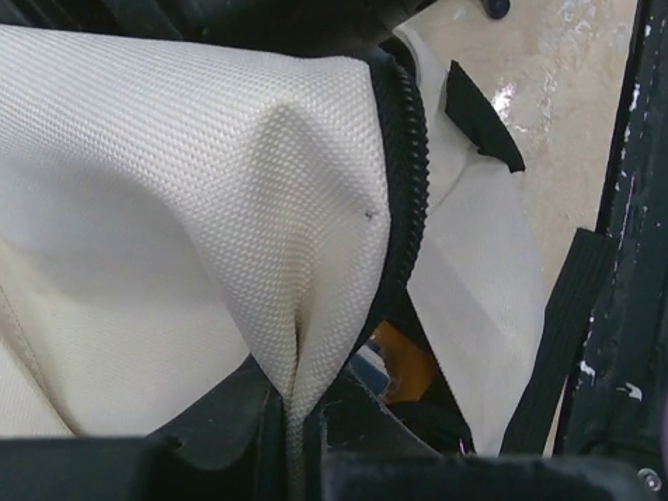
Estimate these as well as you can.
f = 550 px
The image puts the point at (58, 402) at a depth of 15.8 cm.
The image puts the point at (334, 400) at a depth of 9.3 cm.
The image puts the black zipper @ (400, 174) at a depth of 9.7 cm.
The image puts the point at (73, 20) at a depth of 12.6 cm.
